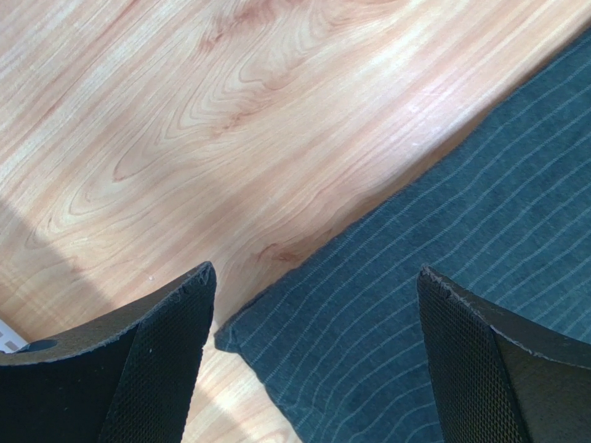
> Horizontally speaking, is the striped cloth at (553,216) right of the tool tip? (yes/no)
Yes.
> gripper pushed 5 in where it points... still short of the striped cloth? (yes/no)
No.
